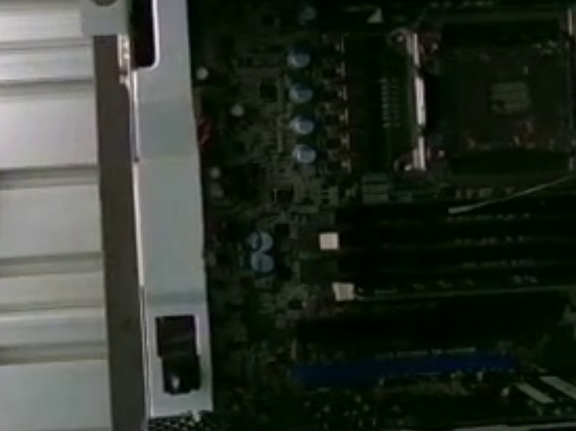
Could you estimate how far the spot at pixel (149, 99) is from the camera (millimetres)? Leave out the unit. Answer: 219
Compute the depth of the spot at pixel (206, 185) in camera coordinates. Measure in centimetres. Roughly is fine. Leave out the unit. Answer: 35
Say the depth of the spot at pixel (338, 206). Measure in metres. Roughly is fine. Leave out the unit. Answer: 0.37
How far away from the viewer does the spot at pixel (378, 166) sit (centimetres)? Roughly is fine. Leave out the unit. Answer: 37
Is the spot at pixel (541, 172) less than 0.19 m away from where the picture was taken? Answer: No.
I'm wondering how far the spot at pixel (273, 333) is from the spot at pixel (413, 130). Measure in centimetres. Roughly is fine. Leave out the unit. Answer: 11
